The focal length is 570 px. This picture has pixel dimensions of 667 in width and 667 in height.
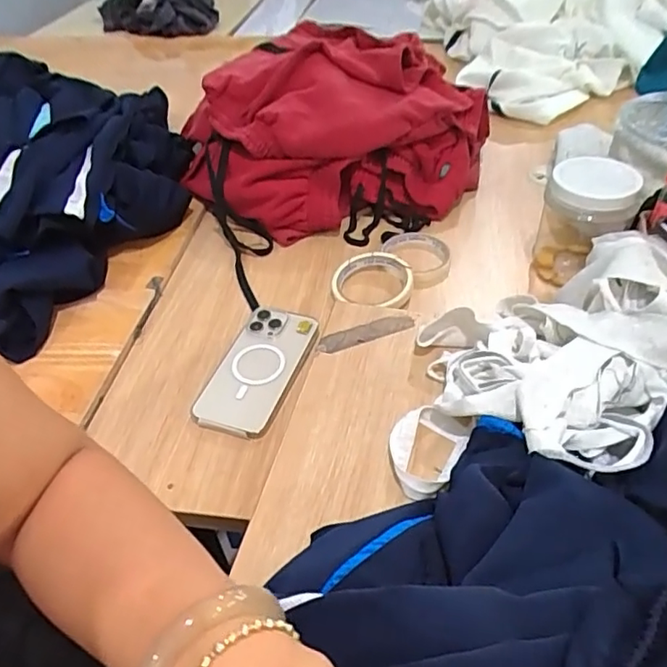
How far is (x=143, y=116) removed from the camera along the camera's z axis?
0.808m

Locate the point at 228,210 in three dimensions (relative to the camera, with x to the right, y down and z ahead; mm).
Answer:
(-140, -164, 762)

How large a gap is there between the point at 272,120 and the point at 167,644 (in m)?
0.625

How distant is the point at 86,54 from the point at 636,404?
140.2cm

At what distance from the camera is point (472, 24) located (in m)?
1.173

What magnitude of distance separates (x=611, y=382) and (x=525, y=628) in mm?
239

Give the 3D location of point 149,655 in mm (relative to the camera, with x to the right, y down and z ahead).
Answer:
(-73, 128, 227)

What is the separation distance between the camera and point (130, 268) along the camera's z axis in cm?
71.6

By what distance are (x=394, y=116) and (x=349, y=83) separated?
7.4cm

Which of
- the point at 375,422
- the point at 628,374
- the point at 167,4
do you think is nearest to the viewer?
the point at 628,374

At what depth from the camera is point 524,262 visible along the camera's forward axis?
71.2 cm

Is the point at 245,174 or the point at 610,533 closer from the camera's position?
the point at 610,533

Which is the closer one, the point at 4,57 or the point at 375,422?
the point at 375,422

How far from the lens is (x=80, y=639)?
27.4 centimetres

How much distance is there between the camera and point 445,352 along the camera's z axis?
1.724 feet

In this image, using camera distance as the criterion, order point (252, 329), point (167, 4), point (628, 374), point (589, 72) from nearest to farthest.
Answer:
point (628, 374)
point (252, 329)
point (589, 72)
point (167, 4)

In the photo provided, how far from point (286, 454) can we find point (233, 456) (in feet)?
0.246

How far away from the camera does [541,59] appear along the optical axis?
104.5 centimetres

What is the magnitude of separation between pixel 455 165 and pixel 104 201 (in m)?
0.448

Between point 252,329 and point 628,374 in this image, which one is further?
point 252,329

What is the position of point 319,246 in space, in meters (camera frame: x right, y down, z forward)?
(-0.019, -0.114, 0.748)

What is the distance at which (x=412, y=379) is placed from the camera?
51.5 cm

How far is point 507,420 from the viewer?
1.424 ft
